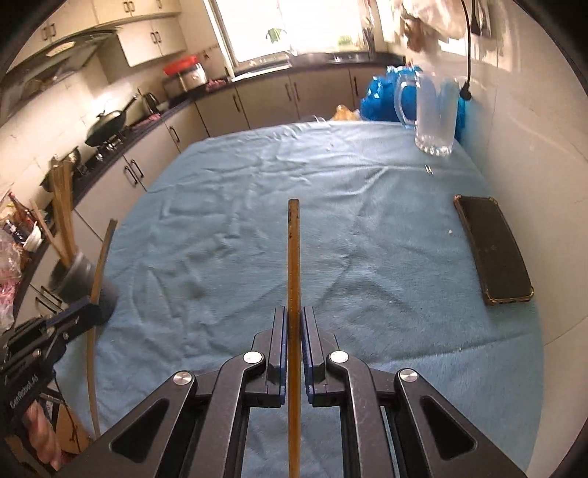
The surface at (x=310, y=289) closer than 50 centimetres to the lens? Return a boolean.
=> true
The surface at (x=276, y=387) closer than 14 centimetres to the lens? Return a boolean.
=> true
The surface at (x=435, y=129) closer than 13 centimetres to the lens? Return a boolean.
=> false
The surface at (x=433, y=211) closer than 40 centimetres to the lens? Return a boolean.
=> true
